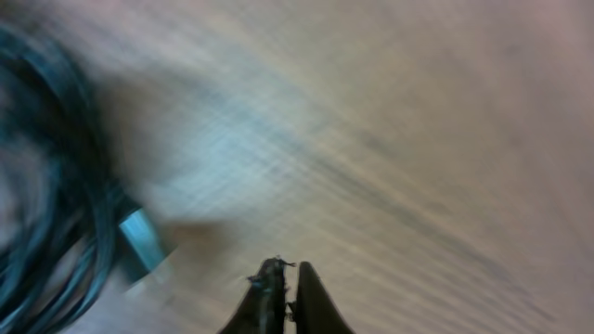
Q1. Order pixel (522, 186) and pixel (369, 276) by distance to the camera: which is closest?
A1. pixel (369, 276)

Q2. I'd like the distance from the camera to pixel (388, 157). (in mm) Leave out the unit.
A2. 184

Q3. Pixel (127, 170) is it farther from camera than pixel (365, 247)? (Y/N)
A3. N.

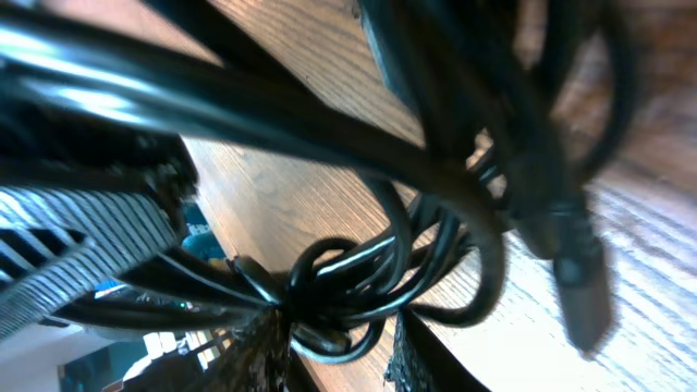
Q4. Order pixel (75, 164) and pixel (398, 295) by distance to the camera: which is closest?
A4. pixel (75, 164)

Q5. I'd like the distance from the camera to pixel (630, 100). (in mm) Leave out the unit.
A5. 90

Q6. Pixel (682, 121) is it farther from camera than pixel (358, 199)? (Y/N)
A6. N.

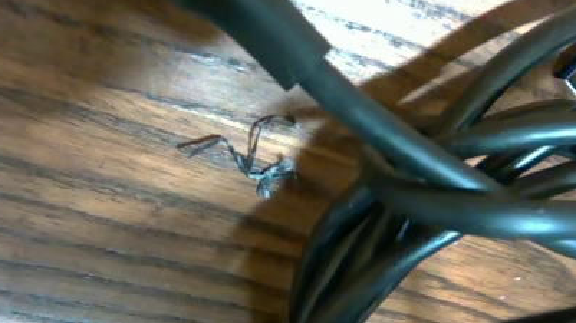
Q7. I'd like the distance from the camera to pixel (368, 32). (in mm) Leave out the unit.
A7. 72

